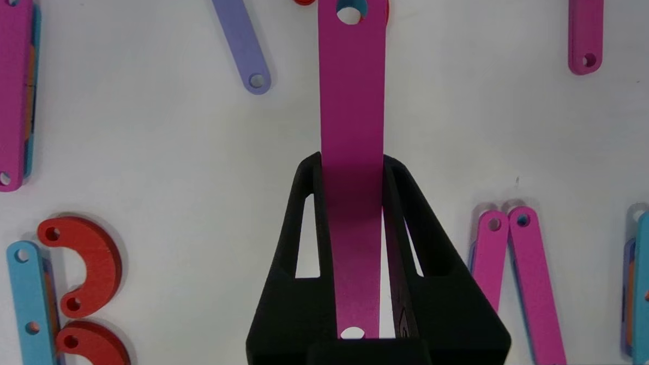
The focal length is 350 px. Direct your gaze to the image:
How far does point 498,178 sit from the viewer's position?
242 millimetres

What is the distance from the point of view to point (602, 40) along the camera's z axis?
0.227m

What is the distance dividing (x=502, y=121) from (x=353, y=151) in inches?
6.56

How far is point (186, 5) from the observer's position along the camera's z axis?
0.231m

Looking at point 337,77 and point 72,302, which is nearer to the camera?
point 337,77

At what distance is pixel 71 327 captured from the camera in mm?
243

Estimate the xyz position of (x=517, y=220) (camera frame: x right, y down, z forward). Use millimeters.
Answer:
(133, 26, 241)

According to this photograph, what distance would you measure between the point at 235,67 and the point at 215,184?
80 millimetres

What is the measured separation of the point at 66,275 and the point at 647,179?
16.26 inches

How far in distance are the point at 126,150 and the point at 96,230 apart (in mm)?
58

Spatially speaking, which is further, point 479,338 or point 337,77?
point 337,77

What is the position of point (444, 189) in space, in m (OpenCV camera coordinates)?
(0.083, 0.004, 0.243)

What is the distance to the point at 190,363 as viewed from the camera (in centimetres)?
25.4

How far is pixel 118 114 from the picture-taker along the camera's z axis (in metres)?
0.238

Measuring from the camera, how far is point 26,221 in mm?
244

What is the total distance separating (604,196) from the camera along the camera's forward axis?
0.797ft

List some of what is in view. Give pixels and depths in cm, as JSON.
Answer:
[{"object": "pink strip", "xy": [352, 96], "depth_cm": 11.4}]

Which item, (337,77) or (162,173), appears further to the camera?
(162,173)
